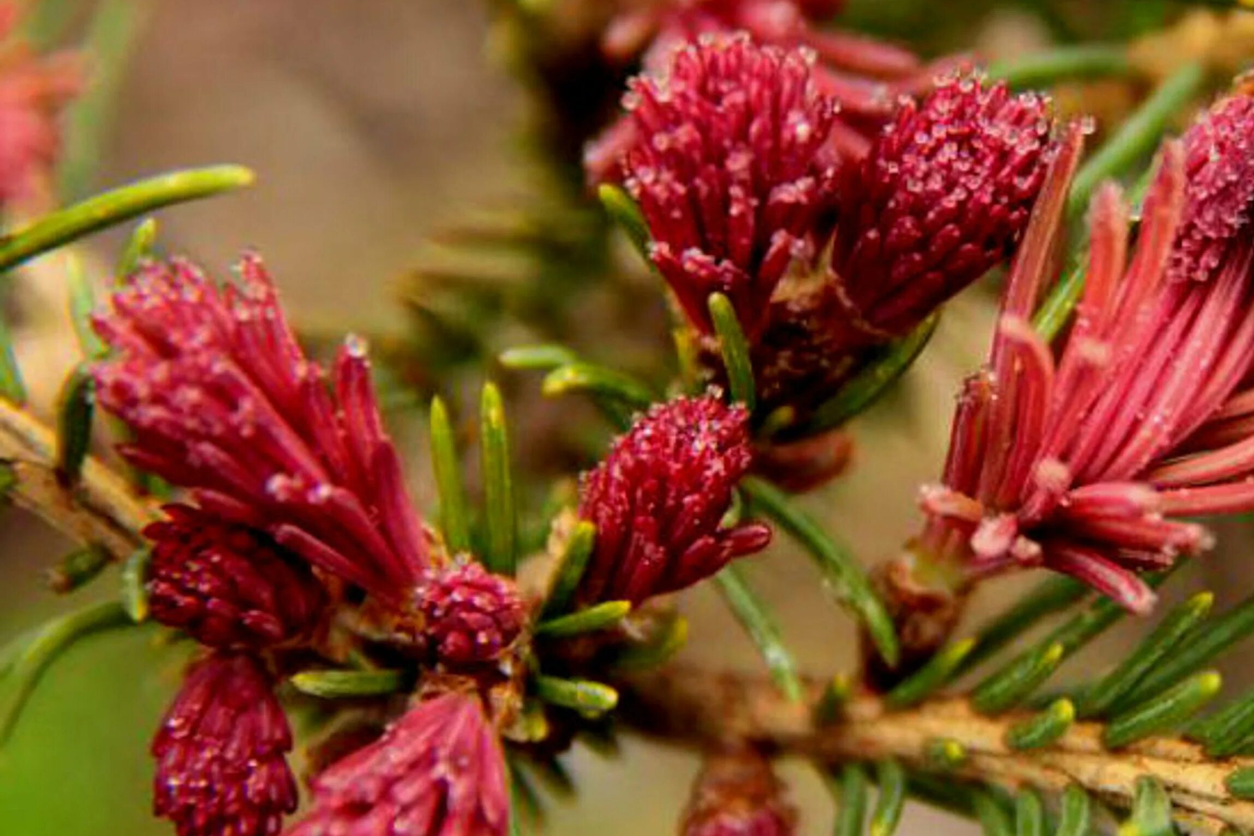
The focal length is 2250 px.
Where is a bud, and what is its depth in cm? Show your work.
Pixel: (257, 423)
Edge pixels: (118, 290), (419, 574)
Size in pixels = sqrt((419 - 118)**2 + (574 - 290)**2) = 414 px
Real size ~ 2.3 cm
Depth = focal length * real size / size in pixels = 2250 * 2.3 / 414 = 12.5 cm
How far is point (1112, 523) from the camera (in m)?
0.127
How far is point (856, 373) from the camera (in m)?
0.144
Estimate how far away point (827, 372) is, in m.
0.143
